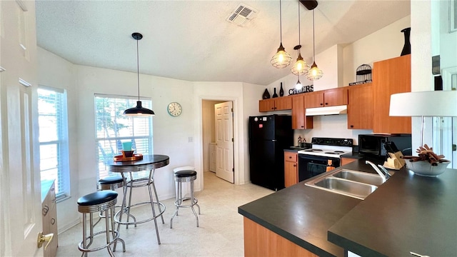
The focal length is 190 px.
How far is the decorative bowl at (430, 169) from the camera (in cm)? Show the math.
Edges: (405, 161), (450, 163)
Real span ≈ 30.9 cm
Span in the image = √((450 - 405)² + (163 - 161)²) = 45 px
Depth = focal length · real span / span in the image = 190 · 30.9 / 45 = 130.5 cm
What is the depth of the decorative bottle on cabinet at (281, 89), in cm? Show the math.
Edges: (281, 82), (281, 96)
Real span ≈ 33.6 cm
Span in the image = 96 - 82 = 14 px
Depth = focal length · real span / span in the image = 190 · 33.6 / 14 = 456.0 cm
